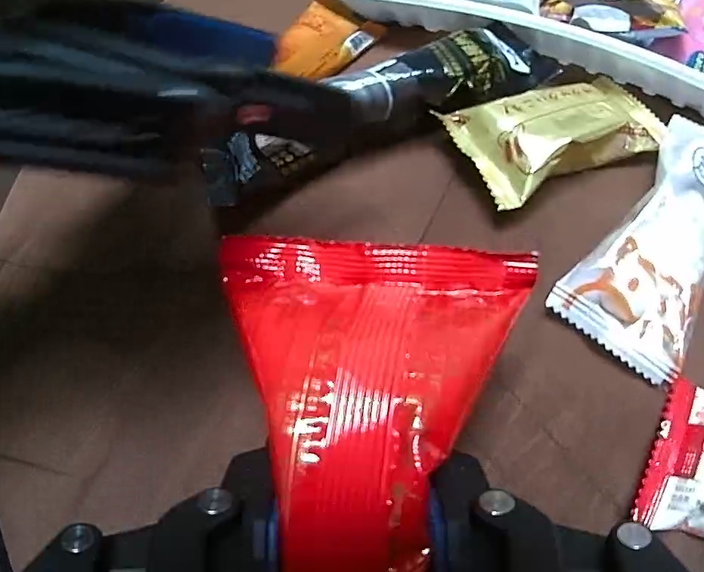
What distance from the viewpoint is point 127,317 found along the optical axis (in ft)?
0.521

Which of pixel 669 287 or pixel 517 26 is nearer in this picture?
pixel 669 287

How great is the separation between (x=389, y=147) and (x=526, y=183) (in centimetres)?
5.5

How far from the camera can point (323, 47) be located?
0.211 meters

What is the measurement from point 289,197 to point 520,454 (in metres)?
0.118

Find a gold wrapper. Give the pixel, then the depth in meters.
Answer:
[555,129], 0.145 meters

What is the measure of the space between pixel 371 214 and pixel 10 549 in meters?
0.190

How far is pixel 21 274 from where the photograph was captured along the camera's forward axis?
0.622 ft

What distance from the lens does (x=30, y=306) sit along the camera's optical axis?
0.579 ft

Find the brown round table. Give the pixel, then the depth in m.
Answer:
[110,379], 0.147 m

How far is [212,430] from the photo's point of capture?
13.0cm

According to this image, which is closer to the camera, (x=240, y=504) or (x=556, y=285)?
(x=240, y=504)

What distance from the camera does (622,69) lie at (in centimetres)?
15.5

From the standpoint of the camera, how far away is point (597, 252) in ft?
0.412

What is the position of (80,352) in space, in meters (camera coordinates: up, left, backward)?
(-0.025, 0.104, -0.156)

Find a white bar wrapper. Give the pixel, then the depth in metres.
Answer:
(662, 259), 0.117 metres

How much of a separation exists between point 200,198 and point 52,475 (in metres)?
0.124

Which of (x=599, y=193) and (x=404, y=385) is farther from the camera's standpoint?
(x=599, y=193)

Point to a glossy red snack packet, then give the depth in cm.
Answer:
[373,379], 8.3 cm

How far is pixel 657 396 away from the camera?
0.103 meters

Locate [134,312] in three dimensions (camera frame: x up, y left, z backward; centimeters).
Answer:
(-1.0, 8.0, -15.9)
